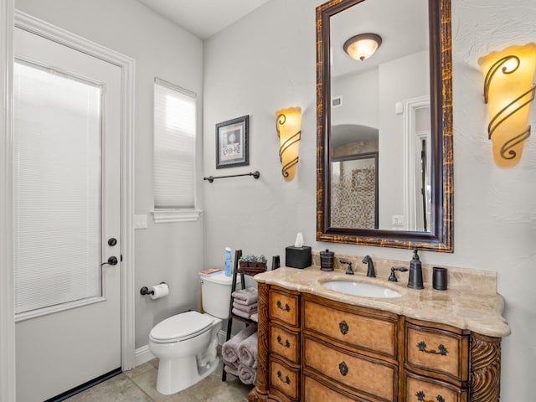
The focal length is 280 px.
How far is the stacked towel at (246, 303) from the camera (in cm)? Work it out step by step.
Edge pixels: (252, 287), (252, 319)
Actual size: about 23.7 cm
Size in the image = 319 - 287 = 32 px
Distance from the camera = focal length * actual size / size in the image = 280 * 23.7 / 32 = 207.4 cm
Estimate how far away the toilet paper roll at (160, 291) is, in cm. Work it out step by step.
Edge pixels: (150, 296), (169, 290)
Actual size: about 16.7 cm
Size in the image = sqrt((169 - 150)^2 + (296 - 290)^2) = 20 px
Distance from the camera = focal length * actual size / size in the image = 280 * 16.7 / 20 = 233.8 cm
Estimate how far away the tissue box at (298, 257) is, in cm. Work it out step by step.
Edge pixels: (285, 257), (312, 257)
Actual size: about 17.9 cm
Size in the image = 312 - 285 = 27 px
Distance from the camera = focal length * actual size / size in the image = 280 * 17.9 / 27 = 185.6 cm
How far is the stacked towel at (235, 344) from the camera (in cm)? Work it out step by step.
Edge pixels: (248, 326), (225, 361)
Actual size: about 29.8 cm
Size in the image = sqrt((248 - 225)^2 + (361 - 326)^2) = 42 px
Distance from the camera = focal length * actual size / size in the image = 280 * 29.8 / 42 = 198.7 cm
